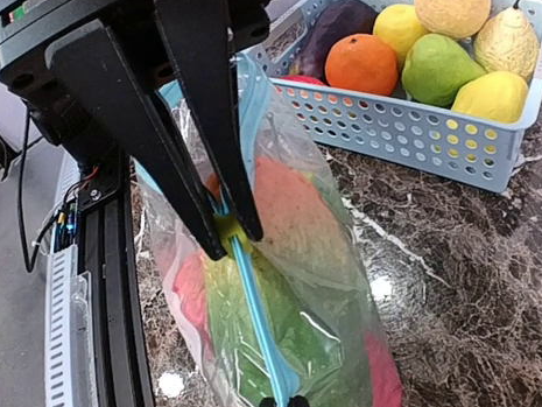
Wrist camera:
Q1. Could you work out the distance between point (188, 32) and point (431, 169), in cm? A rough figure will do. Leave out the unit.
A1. 27

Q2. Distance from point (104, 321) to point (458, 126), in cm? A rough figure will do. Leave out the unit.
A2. 35

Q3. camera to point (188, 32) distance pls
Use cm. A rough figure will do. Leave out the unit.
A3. 10

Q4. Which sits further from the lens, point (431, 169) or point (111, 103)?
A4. point (431, 169)

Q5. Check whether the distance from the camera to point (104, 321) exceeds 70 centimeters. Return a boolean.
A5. false

